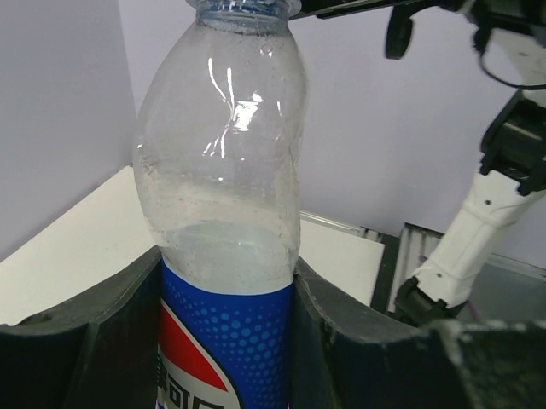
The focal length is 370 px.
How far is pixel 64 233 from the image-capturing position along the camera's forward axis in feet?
2.535

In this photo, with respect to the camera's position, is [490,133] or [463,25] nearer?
[490,133]

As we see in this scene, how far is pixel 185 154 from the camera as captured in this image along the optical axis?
89 millimetres

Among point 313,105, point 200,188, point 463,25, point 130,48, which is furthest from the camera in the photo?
point 130,48

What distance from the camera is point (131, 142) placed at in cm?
100.2

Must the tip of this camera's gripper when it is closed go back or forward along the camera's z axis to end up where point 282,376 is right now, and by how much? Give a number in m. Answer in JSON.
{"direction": "back", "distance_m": 0.041}

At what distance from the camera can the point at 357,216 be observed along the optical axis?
89.8 cm

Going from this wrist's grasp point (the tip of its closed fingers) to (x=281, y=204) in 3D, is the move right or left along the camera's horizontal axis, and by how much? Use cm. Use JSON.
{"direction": "right", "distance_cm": 2.2}

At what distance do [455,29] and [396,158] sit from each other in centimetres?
25.2

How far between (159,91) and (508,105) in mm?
464

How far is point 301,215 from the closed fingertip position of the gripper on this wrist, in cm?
76.5

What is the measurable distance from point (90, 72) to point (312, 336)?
88.4 centimetres

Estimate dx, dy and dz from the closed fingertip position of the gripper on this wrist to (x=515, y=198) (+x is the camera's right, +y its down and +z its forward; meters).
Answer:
(0.292, -0.026, 0.293)

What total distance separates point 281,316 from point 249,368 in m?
0.016

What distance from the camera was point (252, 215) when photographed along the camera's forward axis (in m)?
0.094

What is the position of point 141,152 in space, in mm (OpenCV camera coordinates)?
(-35, -14, 95)

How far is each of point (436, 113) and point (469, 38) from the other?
13.2 cm

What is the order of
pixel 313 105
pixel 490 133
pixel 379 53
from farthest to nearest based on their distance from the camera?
pixel 313 105 > pixel 379 53 > pixel 490 133

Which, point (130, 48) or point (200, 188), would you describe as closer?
point (200, 188)

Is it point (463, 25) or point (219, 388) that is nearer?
point (219, 388)

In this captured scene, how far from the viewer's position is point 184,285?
9.5cm

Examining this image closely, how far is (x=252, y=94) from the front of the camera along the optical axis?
3.58 inches

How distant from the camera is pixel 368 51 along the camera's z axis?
2.272 feet

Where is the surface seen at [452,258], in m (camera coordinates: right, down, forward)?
(0.234, 0.071, 0.505)

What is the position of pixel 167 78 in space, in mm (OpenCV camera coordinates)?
(-27, -32, 92)

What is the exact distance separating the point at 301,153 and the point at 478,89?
13.99 inches

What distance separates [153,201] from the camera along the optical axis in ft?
0.310
